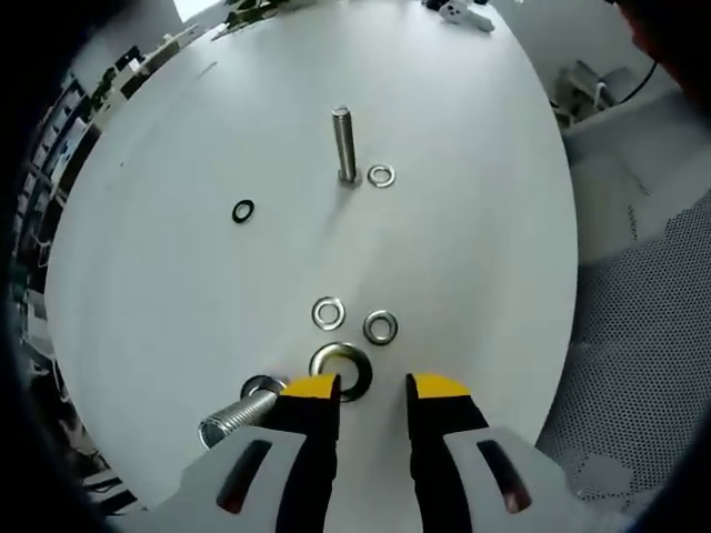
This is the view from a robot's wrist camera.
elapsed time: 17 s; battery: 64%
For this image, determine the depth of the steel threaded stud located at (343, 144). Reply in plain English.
Seen from the camera, the steel threaded stud located at (343, 144) lies at a depth of 11.4 centimeters.
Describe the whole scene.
A gripper with yellow-tipped fingers is held over a white table with a few metal bolts and ring-shaped washers scattered on it. One bolt stands upright, while another lies near the left finger. Shelves and other room items can be seen in the background on the left, and a grey mesh surface is on the right.
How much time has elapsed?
17 seconds have elapsed.
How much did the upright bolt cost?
Can't tell from the photo.
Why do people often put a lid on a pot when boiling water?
A lid keeps the heat in, so the water boils faster.
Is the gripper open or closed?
Open.
